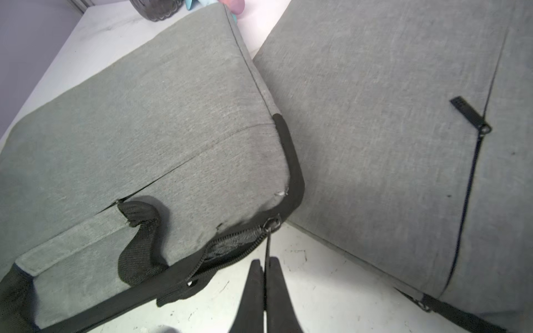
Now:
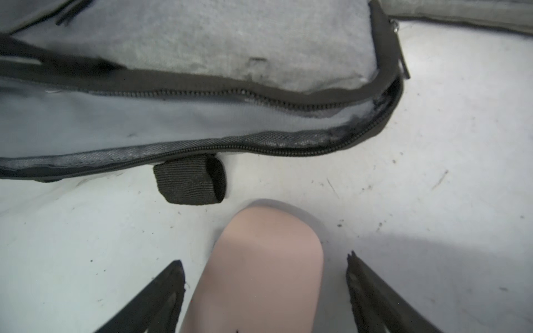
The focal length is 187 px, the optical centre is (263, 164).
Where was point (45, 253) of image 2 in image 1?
out of view
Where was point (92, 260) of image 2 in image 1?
out of view
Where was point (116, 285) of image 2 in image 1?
out of view
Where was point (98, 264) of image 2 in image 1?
out of view
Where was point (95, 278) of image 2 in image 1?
out of view
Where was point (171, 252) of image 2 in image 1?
out of view
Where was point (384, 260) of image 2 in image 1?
out of view
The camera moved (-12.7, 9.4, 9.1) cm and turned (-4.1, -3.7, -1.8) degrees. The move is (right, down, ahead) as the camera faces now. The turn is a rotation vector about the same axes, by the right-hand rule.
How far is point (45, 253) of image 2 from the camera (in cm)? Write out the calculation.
Same point in image 1: out of view, so can't triangulate
Depth by eye ~ 15.2 cm
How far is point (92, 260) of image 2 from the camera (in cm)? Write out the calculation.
Same point in image 1: out of view, so can't triangulate
Depth by eye ~ 13.9 cm
